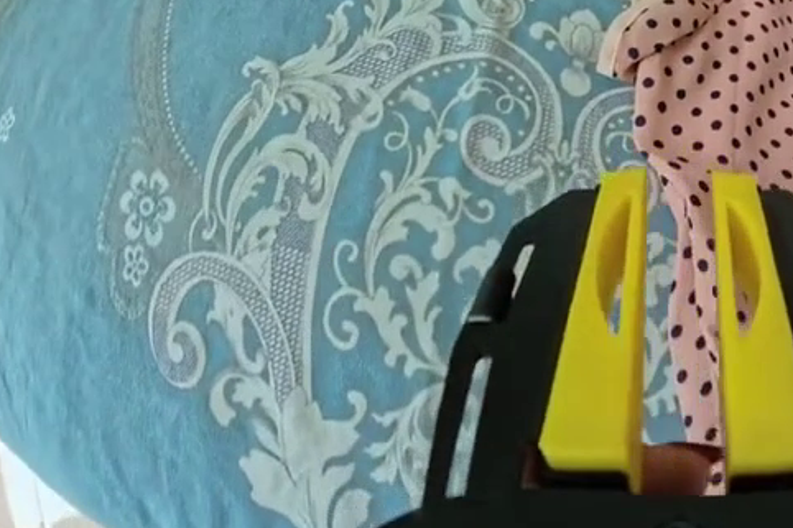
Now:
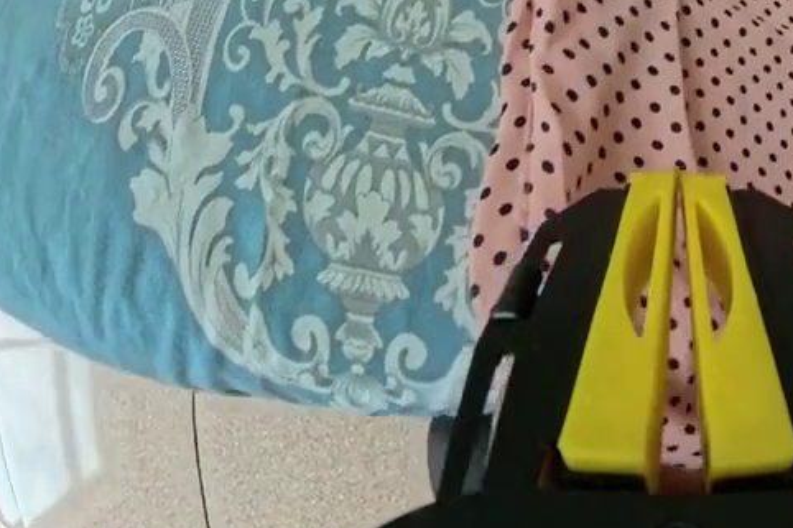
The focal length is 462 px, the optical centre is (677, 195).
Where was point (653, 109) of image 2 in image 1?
out of view
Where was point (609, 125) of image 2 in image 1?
hidden
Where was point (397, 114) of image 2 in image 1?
hidden
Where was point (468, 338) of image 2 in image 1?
out of view
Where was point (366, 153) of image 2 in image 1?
hidden
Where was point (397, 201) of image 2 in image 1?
hidden
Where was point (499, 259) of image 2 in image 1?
hidden
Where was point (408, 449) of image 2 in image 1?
out of view
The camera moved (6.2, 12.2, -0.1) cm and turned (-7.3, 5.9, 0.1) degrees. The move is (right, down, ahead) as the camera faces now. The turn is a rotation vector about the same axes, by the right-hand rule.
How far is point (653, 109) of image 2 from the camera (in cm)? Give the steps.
Same point in image 1: out of view, so can't triangulate
Depth by eye ≈ 31.2 cm
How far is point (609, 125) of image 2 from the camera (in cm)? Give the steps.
Same point in image 1: hidden, so can't triangulate
Depth by eye ≈ 29.1 cm
